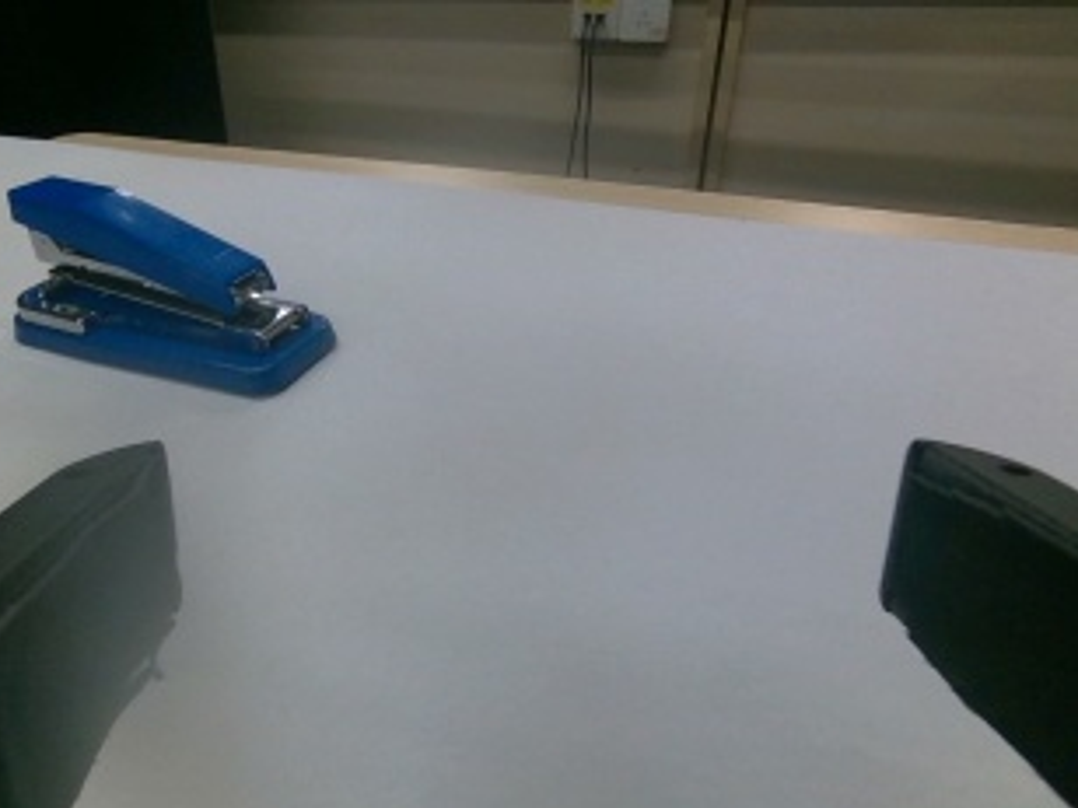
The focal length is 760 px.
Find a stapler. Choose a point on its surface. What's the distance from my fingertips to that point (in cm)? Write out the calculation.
Where the fingertips would meet: pixel (521, 463), depth ≈ 11.2 cm
Stapler: pixel (155, 306), depth ≈ 28.5 cm
Ahead = object depth − fingertip depth = 28.5 − 11.2 = 17.3 cm
Right of the fingertips ≈ -12.3 cm
Down from the fingertips ≈ -4.9 cm
Distance = √(ahead² + right² + down²) = √(17.3² + (-12.3)² + (-4.9)²) = 21.8 cm
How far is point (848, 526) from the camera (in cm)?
20.6
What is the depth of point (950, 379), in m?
0.261
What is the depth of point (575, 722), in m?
0.162
